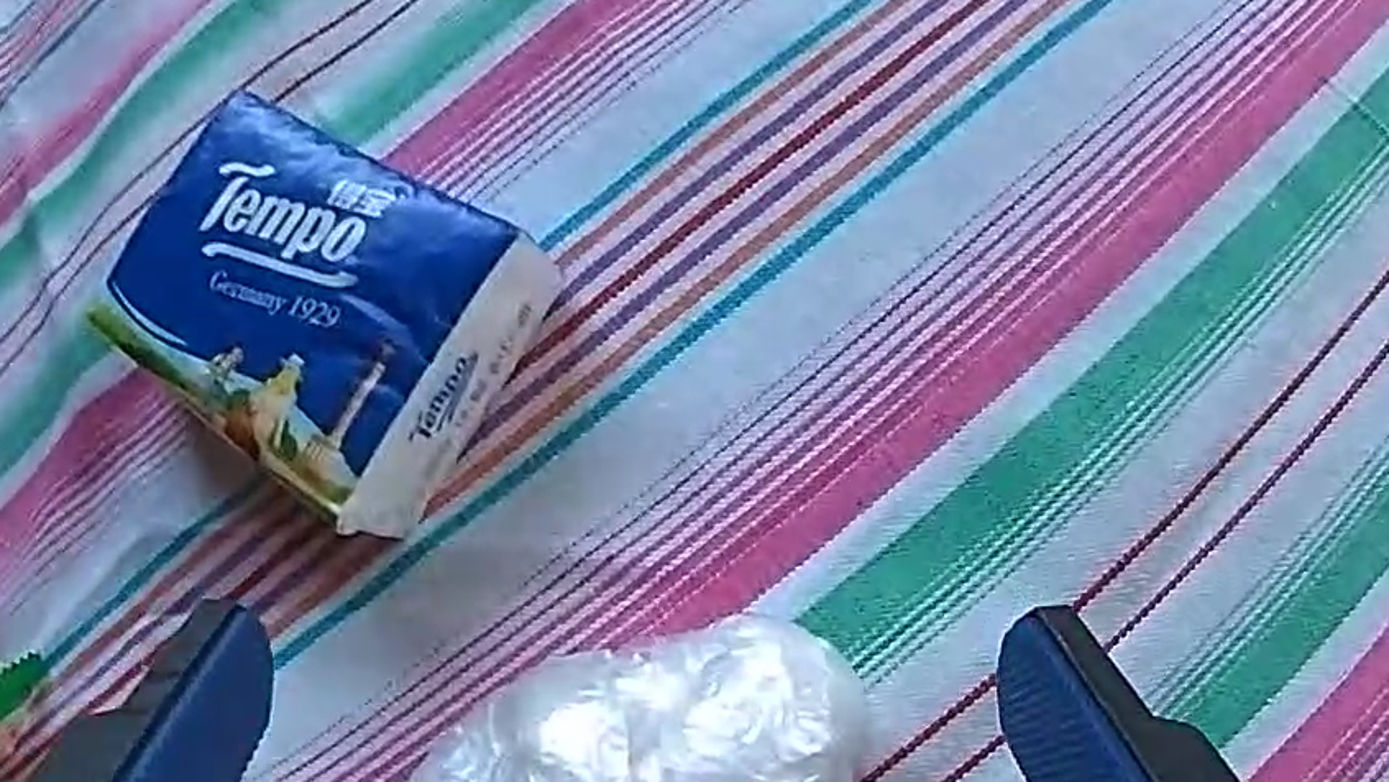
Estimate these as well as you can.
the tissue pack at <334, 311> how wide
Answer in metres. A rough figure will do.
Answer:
It's about 0.05 metres across.
